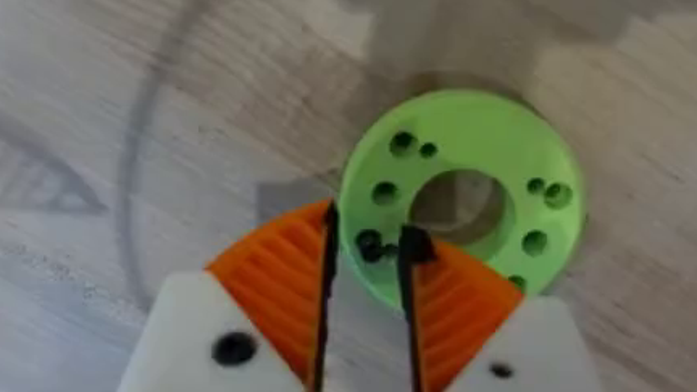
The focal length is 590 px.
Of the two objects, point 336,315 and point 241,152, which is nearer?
point 241,152

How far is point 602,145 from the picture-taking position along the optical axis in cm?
21.9

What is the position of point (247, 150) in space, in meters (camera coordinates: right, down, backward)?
(-0.038, -0.017, -0.225)

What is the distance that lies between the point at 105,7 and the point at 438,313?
0.16 meters

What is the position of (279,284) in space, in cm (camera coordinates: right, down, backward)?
(-1.9, 2.5, -16.7)

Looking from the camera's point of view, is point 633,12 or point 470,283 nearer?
point 470,283

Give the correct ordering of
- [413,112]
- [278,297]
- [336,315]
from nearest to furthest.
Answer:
[278,297]
[413,112]
[336,315]

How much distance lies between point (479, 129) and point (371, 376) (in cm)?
12.3

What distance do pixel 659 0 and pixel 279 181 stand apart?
0.15 metres

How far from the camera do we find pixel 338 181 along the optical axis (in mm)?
228

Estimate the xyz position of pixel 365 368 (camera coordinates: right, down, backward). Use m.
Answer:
(0.007, 0.075, -0.254)

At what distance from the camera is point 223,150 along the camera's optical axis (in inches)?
8.88

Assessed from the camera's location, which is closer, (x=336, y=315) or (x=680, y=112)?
(x=680, y=112)

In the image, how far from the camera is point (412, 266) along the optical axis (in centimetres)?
17.9

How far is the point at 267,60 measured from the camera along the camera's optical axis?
8.44 inches

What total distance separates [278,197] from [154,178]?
0.05 metres

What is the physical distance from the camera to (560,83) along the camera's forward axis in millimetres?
213

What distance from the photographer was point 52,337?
0.839 ft

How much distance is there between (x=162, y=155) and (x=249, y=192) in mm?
36

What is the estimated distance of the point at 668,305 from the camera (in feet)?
0.78

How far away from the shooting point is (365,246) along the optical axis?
202 mm

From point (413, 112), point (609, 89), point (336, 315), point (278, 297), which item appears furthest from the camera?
point (336, 315)

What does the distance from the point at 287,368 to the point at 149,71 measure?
0.13 meters
